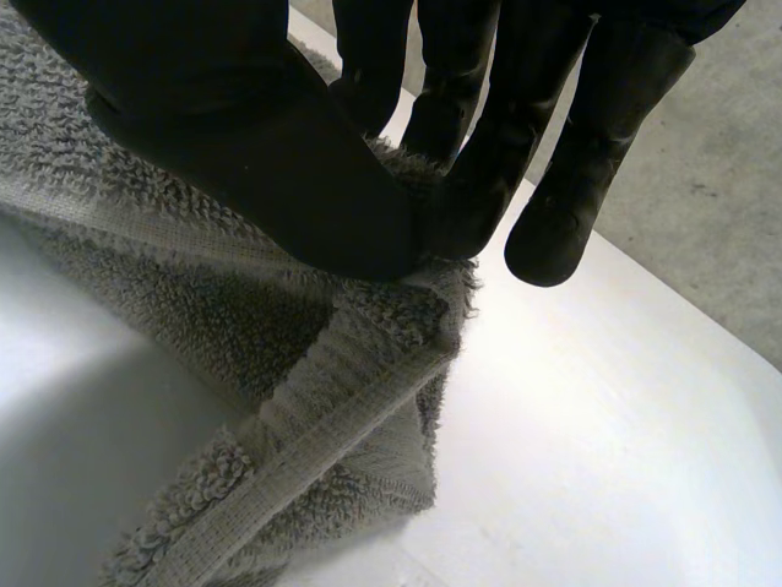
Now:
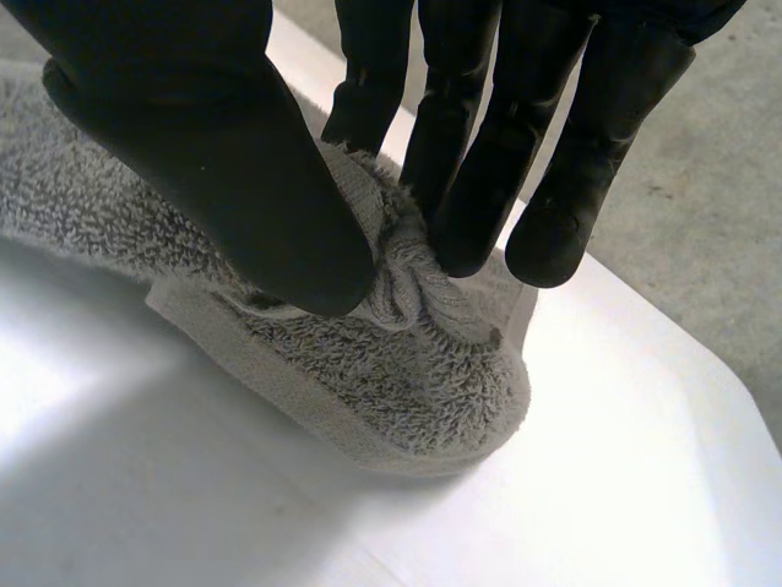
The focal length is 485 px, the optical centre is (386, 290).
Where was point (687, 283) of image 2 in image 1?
[731, 284]
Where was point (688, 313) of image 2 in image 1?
[732, 314]
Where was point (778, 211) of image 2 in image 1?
out of view
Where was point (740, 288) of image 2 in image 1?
out of view
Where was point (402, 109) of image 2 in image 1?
hidden
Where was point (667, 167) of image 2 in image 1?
[711, 164]
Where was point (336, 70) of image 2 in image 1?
hidden
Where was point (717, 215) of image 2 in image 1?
[765, 212]
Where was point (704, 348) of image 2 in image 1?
[750, 350]
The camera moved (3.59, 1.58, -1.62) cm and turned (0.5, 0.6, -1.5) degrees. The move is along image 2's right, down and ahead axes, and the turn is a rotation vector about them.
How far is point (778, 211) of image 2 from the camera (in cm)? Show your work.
In image 1: out of view, so can't triangulate
Estimated depth ≈ 53.1 cm
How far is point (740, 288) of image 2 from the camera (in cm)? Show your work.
In image 1: out of view, so can't triangulate
Estimated depth ≈ 57.2 cm
